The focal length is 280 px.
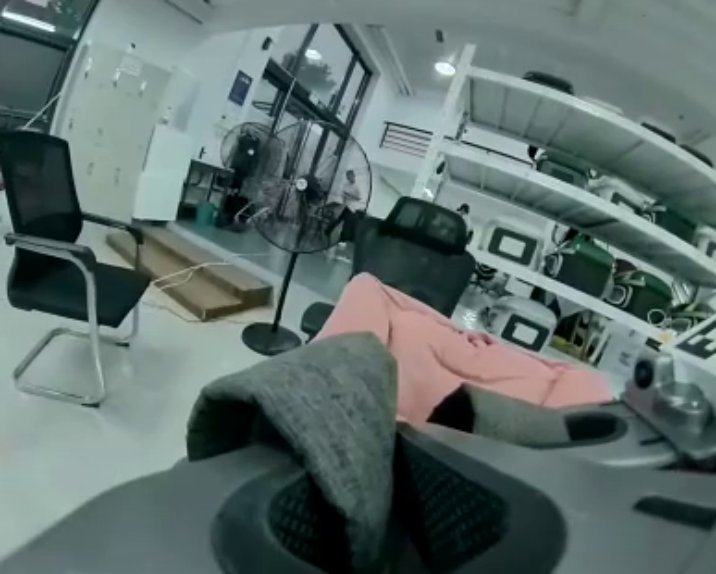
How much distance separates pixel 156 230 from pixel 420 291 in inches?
120.09

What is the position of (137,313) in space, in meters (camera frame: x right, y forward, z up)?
(-1.174, 1.292, -0.144)

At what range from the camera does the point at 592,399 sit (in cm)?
45.5

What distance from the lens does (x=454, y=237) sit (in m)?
1.10

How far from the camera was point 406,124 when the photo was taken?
7.14m

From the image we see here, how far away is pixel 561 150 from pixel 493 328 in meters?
1.27

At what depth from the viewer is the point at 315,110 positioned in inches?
214.87

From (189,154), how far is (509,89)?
3.31 m

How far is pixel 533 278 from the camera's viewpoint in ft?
3.61

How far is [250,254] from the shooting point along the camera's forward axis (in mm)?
2840

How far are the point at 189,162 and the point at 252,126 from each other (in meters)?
1.36

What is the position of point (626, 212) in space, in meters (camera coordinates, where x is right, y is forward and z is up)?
(1.188, 0.908, 0.336)

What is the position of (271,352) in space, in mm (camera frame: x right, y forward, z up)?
(-557, 1733, -419)

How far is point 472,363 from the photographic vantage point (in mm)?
544

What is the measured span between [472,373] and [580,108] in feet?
4.38

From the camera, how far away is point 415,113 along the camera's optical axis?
22.968 ft

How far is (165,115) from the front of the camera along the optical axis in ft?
8.21

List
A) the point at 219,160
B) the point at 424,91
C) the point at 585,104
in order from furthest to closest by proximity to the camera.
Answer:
the point at 424,91
the point at 219,160
the point at 585,104

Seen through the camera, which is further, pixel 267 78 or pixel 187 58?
pixel 267 78

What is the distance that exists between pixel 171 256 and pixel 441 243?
2512 millimetres

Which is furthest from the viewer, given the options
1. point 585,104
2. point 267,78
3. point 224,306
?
point 267,78

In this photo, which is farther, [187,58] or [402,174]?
[402,174]

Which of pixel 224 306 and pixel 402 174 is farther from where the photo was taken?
pixel 402 174
